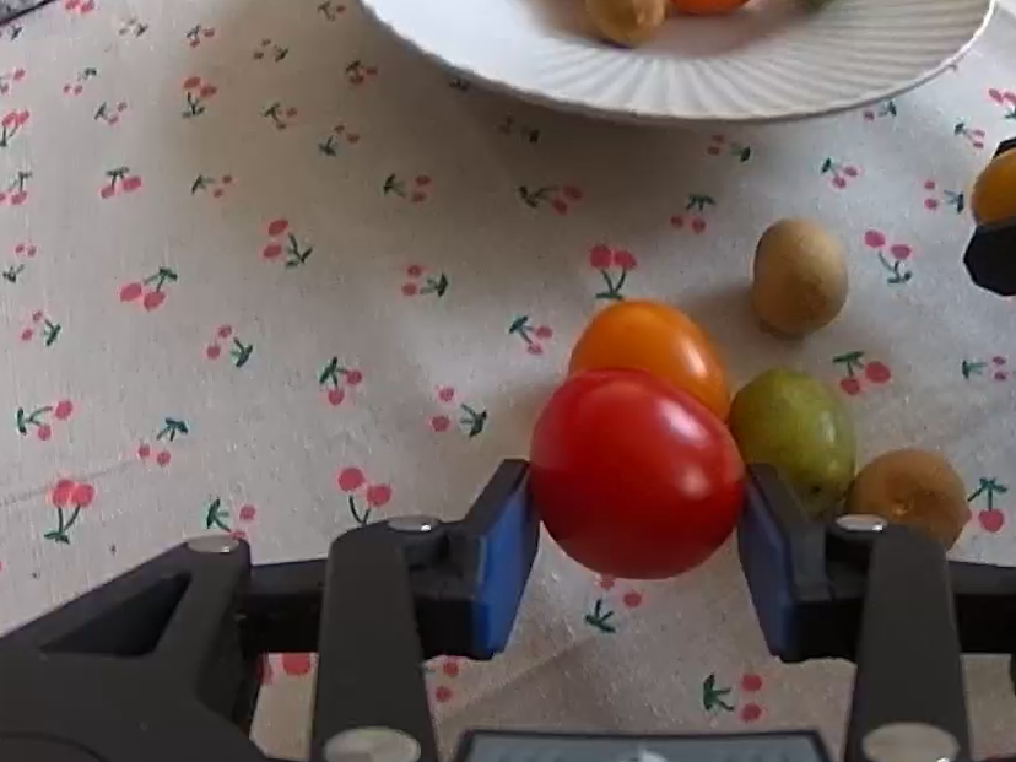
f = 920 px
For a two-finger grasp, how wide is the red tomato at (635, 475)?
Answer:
Just about 3.3 cm.
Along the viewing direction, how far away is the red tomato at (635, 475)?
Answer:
Looks like 12.8 cm.
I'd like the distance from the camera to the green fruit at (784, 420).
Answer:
About 18.6 cm from the camera.
